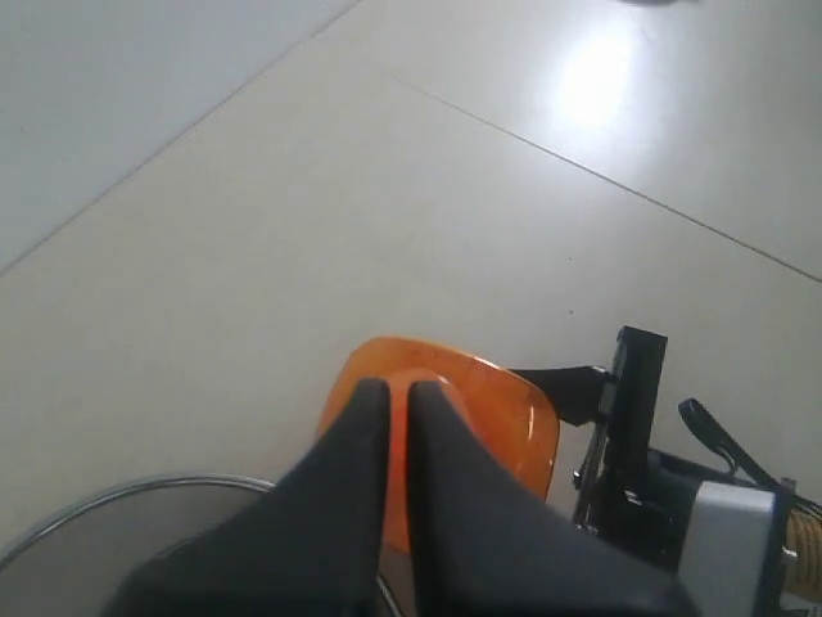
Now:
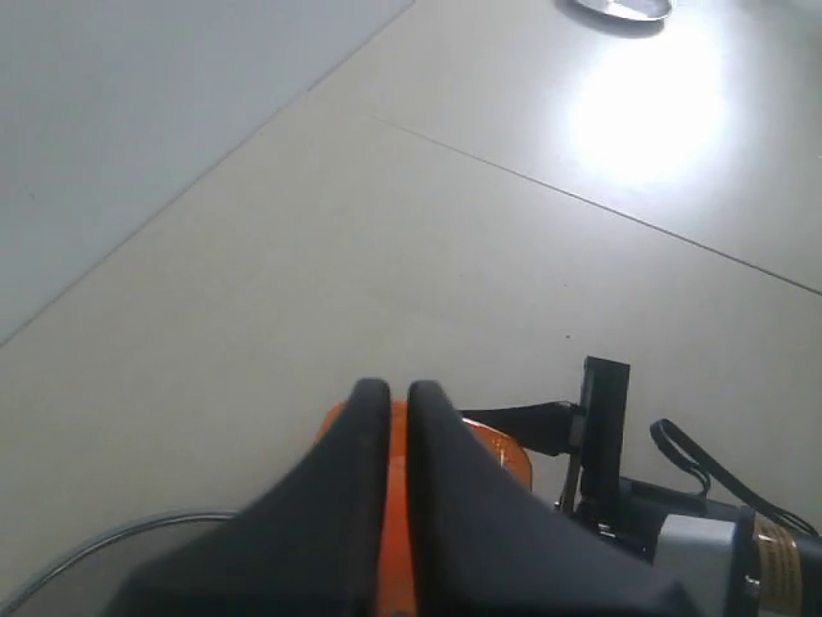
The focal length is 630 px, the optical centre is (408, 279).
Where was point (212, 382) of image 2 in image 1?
[206, 339]
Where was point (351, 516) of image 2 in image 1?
on the gripper
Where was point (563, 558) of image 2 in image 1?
on the gripper
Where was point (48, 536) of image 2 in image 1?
[31, 492]
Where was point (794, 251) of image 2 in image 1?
[793, 235]
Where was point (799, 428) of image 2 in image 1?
[794, 411]
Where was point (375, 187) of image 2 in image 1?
[377, 145]
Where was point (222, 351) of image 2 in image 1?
[217, 307]
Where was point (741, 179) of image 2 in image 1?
[744, 160]
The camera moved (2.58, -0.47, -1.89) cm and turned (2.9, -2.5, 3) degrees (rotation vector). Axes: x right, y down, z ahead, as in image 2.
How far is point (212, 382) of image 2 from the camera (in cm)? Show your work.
Match in image 1: (206, 339)
Lens distortion: small
Without the rotation = (206, 339) rotated by (-2.9, 2.5, -3) degrees = (239, 380)
Shift in x = 239 - 212 = 27 px
Pixels from centre = 239 - 408 = -169 px
Depth = (focal length * move right - pixels from centre * move ahead) / shift = (630 * 2.58 - (-169) * (-1.89)) / 27 = (1625.4 - 319.41) / 27 = 1305.99 / 27 = 48.4 cm
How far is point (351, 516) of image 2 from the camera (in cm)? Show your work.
Match in image 1: it moves with the camera, so can't triangulate
Depth by eye ≈ 7.0 cm
